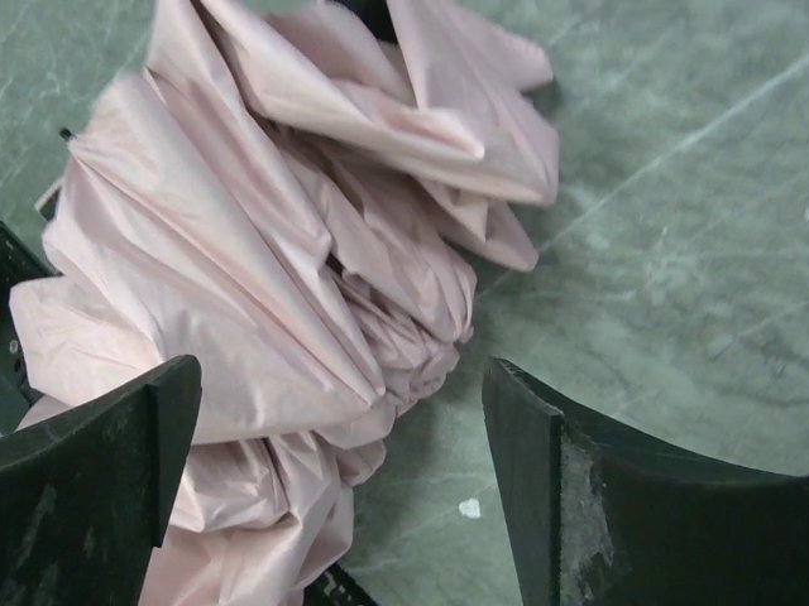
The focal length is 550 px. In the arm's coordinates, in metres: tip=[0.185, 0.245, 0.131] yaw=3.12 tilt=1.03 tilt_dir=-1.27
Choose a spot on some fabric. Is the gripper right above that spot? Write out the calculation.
Fabric: pixel (309, 152)
Spot straight below the gripper: (440, 361)
Error right in the picture ~ -0.044 m
Error up in the picture ~ 0.084 m
Picture right, in the arm's axes = (cos(yaw), sin(yaw)) = (cos(3.12), sin(3.12)) = (-1.000, 0.022)
Picture up, in the arm's axes = (-sin(yaw), cos(yaw)) = (-0.022, -1.000)
Move = error right * picture right + error up * picture up = -0.044 * (-1.000, 0.022) + 0.084 * (-0.022, -1.000) = (0.042, -0.085) m
Target = tip + move = (0.185, 0.245) + (0.042, -0.085) = (0.227, 0.160) m
Length of the move = sqrt(0.042**2 + (-0.085)**2) = 0.095 m
Lined up (within 0.02 m)? 0.095 >= 0.02, so no
